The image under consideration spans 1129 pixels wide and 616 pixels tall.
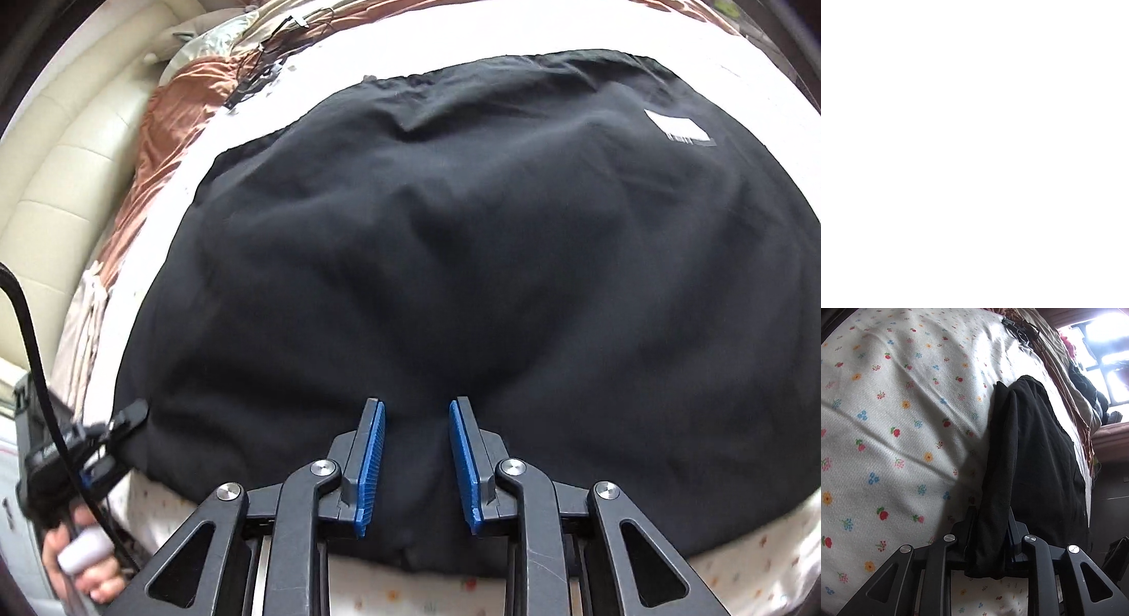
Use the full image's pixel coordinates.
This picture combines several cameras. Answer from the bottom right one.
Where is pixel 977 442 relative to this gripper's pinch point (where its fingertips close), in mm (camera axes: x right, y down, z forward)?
(-8, -62, 7)

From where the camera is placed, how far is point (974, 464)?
5.01 inches

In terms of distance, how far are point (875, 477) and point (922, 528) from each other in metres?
0.044

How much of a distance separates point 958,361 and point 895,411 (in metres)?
0.097

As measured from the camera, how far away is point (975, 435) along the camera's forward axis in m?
0.133

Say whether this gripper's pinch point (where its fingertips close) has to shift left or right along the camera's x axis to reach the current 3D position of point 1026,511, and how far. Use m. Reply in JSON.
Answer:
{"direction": "right", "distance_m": 0.046}

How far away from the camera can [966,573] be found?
73mm

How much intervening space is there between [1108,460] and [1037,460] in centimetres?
204.3

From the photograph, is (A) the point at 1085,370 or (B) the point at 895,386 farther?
(A) the point at 1085,370

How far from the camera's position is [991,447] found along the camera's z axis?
0.143m

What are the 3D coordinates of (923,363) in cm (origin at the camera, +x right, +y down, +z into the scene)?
(-4.8, -8.9, 10.3)

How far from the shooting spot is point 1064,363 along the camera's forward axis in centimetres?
83.4

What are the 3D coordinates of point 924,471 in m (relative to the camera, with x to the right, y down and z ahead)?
(-0.034, 0.006, 0.094)

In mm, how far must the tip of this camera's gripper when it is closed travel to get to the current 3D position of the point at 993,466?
41

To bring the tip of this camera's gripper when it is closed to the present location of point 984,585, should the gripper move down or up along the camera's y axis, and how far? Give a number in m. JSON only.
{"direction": "down", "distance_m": 0.075}

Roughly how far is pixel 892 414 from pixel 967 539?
0.306ft

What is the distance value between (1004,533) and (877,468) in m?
0.089

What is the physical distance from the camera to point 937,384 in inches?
4.45

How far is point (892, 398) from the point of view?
0.084 m

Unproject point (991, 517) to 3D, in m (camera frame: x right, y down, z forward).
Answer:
(0.010, 0.036, 0.090)

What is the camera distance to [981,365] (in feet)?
0.537

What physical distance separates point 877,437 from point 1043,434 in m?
0.194

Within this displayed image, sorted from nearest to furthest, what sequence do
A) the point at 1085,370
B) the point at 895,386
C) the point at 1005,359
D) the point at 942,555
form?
the point at 942,555
the point at 895,386
the point at 1005,359
the point at 1085,370

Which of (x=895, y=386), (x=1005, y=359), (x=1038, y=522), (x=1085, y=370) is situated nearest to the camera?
(x=895, y=386)

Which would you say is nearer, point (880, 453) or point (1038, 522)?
point (880, 453)

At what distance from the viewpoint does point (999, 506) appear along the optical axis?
3.75 inches

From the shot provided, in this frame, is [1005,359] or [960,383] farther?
[1005,359]
